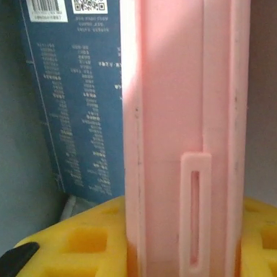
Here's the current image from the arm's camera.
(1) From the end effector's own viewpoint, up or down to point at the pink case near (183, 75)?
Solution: up
